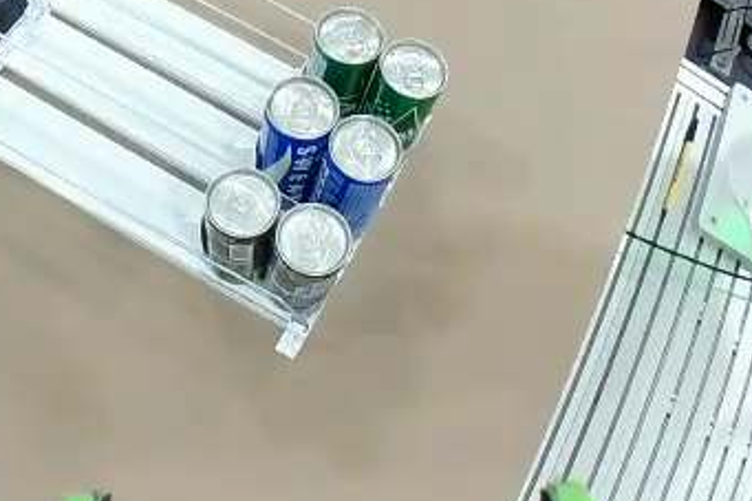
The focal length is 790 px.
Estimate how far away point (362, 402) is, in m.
0.634
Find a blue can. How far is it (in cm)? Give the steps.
Pixel: (298, 118)
Edges: (264, 128), (327, 147)
Apparent size = sqrt((327 - 264)^2 + (147 - 128)^2) = 66 px
Actual size ≈ 4.7 cm
Distance = focal length * actual size / apparent size = 790 * 4.7 / 66 = 56.3 cm
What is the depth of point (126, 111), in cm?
67.4
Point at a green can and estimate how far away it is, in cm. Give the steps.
Pixel: (406, 84)
Edges: (378, 74), (433, 104)
Apparent size = sqrt((433 - 378)^2 + (104 - 74)^2) = 63 px
Actual size ≈ 4.6 cm
Distance = focal length * actual size / apparent size = 790 * 4.6 / 63 = 57.7 cm
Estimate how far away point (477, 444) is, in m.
0.638
